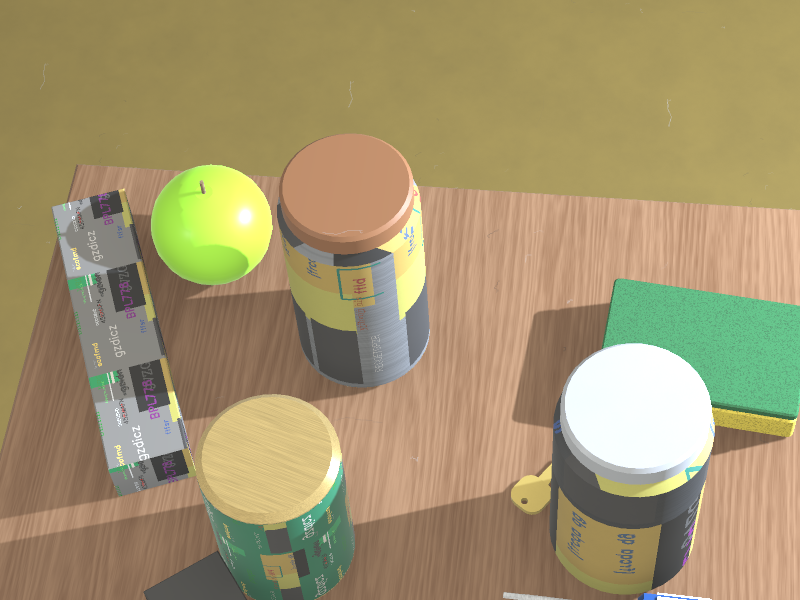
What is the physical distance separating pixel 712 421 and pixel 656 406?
0.114ft

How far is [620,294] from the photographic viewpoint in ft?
3.456

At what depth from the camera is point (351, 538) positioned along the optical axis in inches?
38.66

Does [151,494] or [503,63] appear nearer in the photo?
[151,494]

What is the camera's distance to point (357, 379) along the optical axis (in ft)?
3.427

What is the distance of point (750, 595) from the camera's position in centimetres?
97.7

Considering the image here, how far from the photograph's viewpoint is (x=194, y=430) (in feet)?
3.443

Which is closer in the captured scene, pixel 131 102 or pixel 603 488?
pixel 603 488

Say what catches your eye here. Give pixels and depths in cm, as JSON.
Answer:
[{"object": "sponge", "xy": [719, 348], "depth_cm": 103.0}]

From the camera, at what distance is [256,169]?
212.3 centimetres

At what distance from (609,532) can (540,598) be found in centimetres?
7.5

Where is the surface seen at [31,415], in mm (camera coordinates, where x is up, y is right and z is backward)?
(-68, -215, -1060)

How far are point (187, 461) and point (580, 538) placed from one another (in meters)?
0.229

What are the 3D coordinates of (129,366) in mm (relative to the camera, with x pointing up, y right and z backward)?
(-38, -154, -1034)

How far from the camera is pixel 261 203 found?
107.3 centimetres

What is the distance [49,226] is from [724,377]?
1.231 meters

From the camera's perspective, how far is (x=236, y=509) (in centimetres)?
89.8

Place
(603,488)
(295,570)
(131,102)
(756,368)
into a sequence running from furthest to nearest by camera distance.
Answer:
(131,102), (756,368), (295,570), (603,488)
